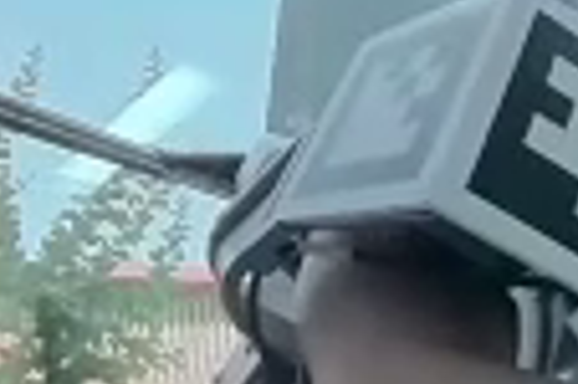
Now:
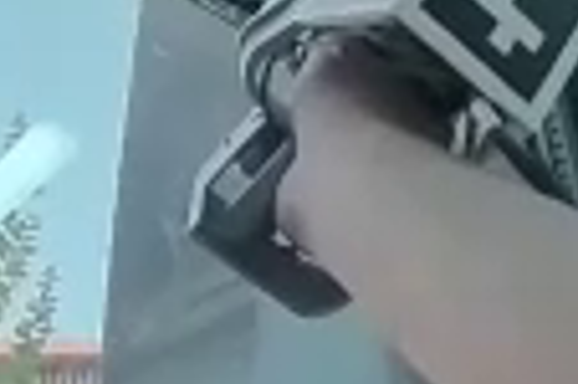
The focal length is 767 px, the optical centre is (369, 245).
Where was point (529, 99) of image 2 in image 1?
moved
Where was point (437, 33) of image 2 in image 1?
moved
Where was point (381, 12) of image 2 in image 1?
moved
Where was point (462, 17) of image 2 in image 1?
moved
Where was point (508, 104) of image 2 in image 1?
moved
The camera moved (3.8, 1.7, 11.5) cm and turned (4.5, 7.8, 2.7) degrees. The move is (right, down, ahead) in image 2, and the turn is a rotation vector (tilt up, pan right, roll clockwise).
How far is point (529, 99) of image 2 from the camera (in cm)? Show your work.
In image 1: it moved, so can't triangulate
Depth ≈ 25.8 cm
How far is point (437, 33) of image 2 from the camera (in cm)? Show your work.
In image 1: it moved, so can't triangulate
Depth ≈ 24.7 cm
